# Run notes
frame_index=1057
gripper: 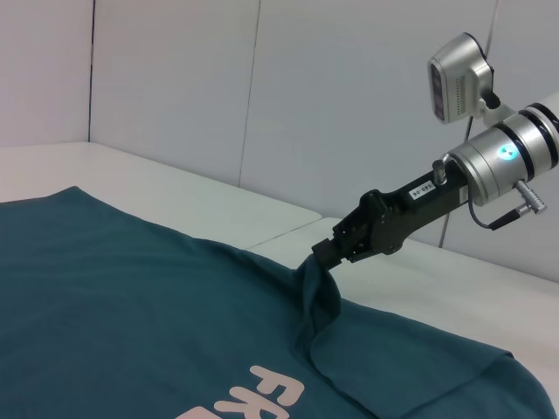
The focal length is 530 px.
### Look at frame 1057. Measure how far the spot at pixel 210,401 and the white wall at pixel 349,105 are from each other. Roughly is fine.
Approximately 61 cm.

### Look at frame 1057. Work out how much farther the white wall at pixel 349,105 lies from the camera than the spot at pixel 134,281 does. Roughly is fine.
Looks like 32 cm.

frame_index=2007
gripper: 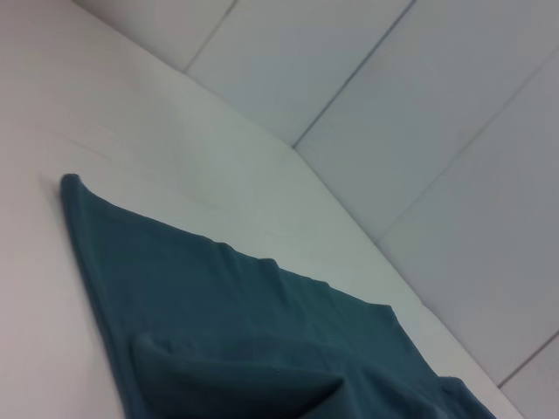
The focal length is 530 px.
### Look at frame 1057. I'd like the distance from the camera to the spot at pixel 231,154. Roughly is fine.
The spot at pixel 231,154 sits about 101 cm away.

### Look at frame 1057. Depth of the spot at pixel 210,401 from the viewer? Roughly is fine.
Roughly 39 cm from the viewpoint.

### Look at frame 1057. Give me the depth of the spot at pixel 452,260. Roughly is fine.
Somewhere near 78 cm.

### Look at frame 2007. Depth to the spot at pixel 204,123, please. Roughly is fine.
It's about 96 cm away.

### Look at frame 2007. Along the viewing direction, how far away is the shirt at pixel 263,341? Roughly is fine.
Around 44 cm.

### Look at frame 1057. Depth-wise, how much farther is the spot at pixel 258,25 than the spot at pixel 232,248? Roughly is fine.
The spot at pixel 258,25 is 28 cm farther back.

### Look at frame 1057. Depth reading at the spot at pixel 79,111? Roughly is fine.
Depth: 114 cm.

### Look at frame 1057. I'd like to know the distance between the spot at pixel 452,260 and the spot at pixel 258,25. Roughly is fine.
About 52 cm.

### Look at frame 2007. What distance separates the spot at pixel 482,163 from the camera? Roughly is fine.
That's 110 cm.

